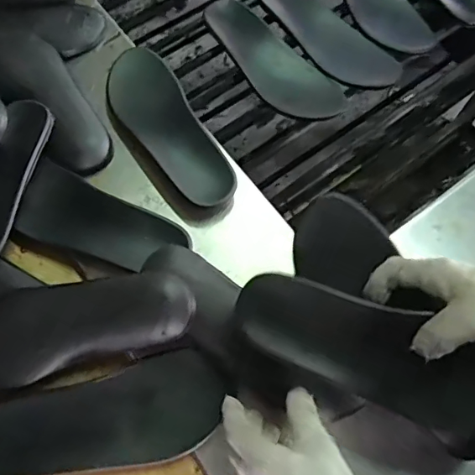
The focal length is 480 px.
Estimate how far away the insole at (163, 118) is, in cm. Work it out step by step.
Endpoints: (115, 60), (231, 200)
Physical span ≈ 24.3 cm
Apparent span = √((231 − 115)² + (200 − 60)²) = 182 px
Distance = focal length × physical span ÷ apparent span = 480 × 24.3 ÷ 182 = 64.1 cm
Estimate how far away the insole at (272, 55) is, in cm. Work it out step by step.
Endpoints: (204, 10), (330, 118)
Physical span ≈ 24.7 cm
Apparent span = √((330 − 204)² + (118 − 10)²) = 166 px
Distance = focal length × physical span ÷ apparent span = 480 × 24.7 ÷ 166 = 71.4 cm
